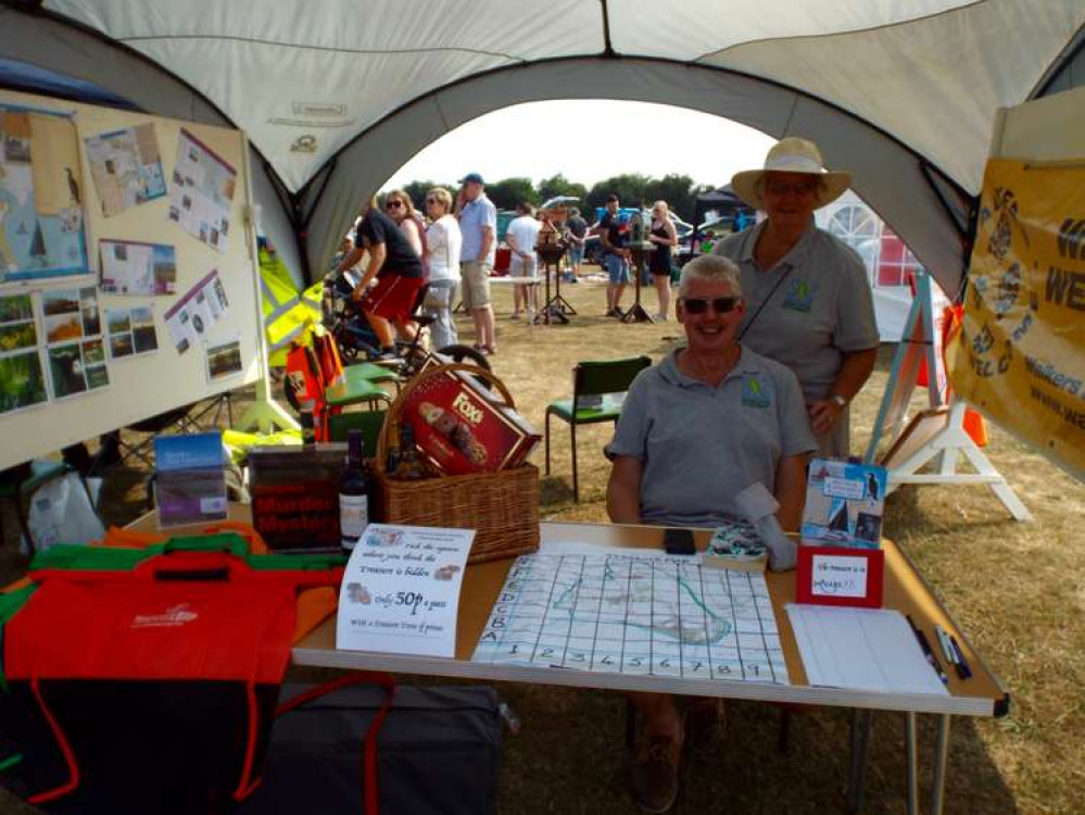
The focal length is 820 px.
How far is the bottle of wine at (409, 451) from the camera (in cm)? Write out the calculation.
Opposite edges: (401, 423), (420, 478)
True span ≈ 12.1 cm
Span in the image = √((420 − 401)² + (478 − 423)²) = 58 px
Depth = focal length × true span / span in the image = 820 × 12.1 / 58 = 171.1 cm
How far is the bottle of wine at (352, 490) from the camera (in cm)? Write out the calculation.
Opposite edges: (353, 430), (353, 547)
True span ≈ 23.7 cm
Span in the image = 547 − 430 = 117 px
Depth = focal length × true span / span in the image = 820 × 23.7 / 117 = 166.1 cm
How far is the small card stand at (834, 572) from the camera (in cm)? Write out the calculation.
Opposite edges: (795, 576), (884, 576)
True span ≈ 16.8 cm
Span in the image = 884 − 795 = 89 px
Depth = focal length × true span / span in the image = 820 × 16.8 / 89 = 154.8 cm
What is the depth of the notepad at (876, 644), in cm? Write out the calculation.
Opposite edges: (786, 606), (947, 695)
True span ≈ 31.8 cm
Span in the image = √((947 − 786)² + (695 − 606)²) = 184 px
Depth = focal length × true span / span in the image = 820 × 31.8 / 184 = 141.7 cm
